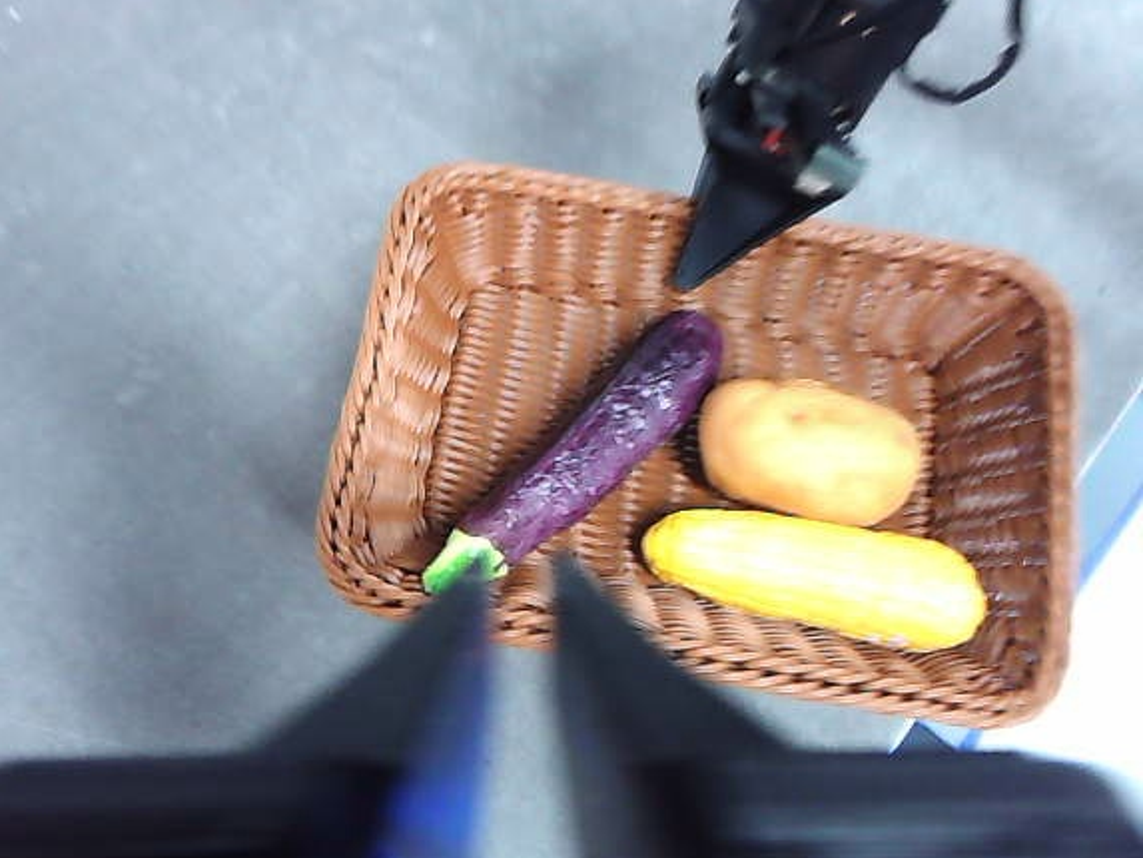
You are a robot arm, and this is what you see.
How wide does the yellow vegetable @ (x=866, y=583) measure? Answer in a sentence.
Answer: I'd say 4.1 cm.
